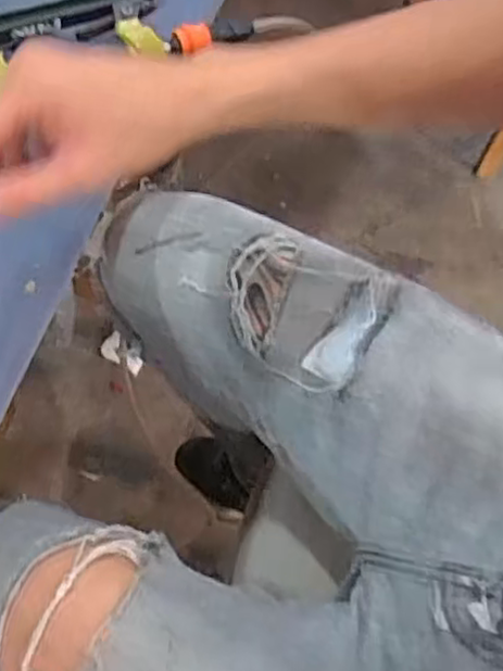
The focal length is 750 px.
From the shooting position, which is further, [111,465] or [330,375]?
[111,465]

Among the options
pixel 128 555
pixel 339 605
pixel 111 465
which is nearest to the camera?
pixel 128 555

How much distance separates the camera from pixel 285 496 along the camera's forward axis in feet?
2.08

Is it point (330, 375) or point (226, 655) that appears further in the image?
point (330, 375)

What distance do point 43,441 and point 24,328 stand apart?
80.9cm

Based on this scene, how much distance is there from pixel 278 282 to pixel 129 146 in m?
0.20

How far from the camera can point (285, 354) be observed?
1.705 ft

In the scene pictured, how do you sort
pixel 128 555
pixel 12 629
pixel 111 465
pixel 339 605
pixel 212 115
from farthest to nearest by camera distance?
pixel 111 465 > pixel 339 605 > pixel 128 555 > pixel 12 629 > pixel 212 115

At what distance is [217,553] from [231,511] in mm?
219

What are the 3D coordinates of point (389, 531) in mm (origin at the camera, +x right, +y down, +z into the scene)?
(81, 116, 498)

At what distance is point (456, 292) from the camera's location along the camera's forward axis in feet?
4.63

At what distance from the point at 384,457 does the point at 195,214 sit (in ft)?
0.69

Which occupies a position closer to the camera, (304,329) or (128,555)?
(128,555)

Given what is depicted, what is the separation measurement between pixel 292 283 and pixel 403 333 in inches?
3.06

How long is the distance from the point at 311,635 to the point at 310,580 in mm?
123

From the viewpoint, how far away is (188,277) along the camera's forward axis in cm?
52.9

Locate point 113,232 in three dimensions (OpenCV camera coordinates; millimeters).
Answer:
(-106, -79, 567)

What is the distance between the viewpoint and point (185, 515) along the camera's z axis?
1.14 meters

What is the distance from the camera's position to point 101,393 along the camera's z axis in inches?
48.72

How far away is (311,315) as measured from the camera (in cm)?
51.8

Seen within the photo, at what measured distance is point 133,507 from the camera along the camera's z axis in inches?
43.52

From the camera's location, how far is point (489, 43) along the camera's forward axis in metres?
0.40

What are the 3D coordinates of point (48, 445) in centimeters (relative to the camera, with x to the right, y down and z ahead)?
(-32.9, 17.7, 121.4)
